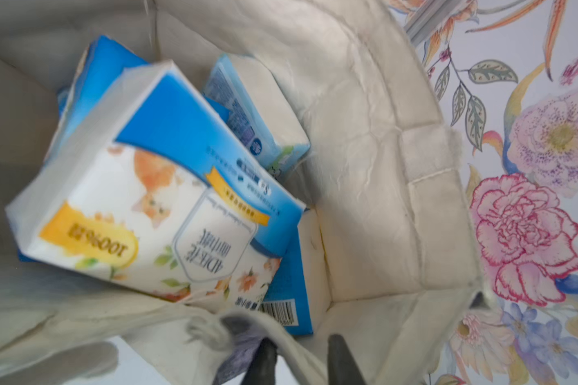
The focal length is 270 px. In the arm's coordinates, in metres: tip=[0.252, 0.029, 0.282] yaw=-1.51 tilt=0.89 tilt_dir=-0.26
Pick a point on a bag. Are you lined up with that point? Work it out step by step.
Bag: at (390, 141)
Spot straight below the gripper: (303, 353)
Gap right in the image ~ 0.073 m
Gap up in the image ~ 0.111 m
Image right, in the arm's axes = (cos(yaw), sin(yaw)) = (cos(-1.51), sin(-1.51)) = (0.061, -0.998)
Image up, in the arm's axes = (-sin(yaw), cos(yaw)) = (0.998, 0.061)
Move = gap right * image right + gap up * image up = 0.073 * (0.061, -0.998) + 0.111 * (0.998, 0.061) = (0.115, -0.066) m
Target = tip + move = (0.252, 0.029) + (0.115, -0.066) = (0.367, -0.037) m
Distance to move = sqrt(0.115**2 + (-0.066)**2) = 0.133 m
Lined up (within 0.02 m)? 0.133 >= 0.02, so no
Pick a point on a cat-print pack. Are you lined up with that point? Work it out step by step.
Cat-print pack: at (153, 208)
Spot straight below the gripper: (303, 353)
Gap right in the image ~ -0.059 m
Gap up in the image ~ 0.053 m
Image right, in the arm's axes = (cos(yaw), sin(yaw)) = (cos(-1.51), sin(-1.51)) = (0.061, -0.998)
Image up, in the arm's axes = (-sin(yaw), cos(yaw)) = (0.998, 0.061)
Move = gap right * image right + gap up * image up = -0.059 * (0.061, -0.998) + 0.053 * (0.998, 0.061) = (0.049, 0.062) m
Target = tip + move = (0.252, 0.029) + (0.049, 0.062) = (0.301, 0.091) m
Distance to move = sqrt(0.049**2 + 0.062**2) = 0.079 m
Lined up (within 0.02 m)? 0.079 >= 0.02, so no
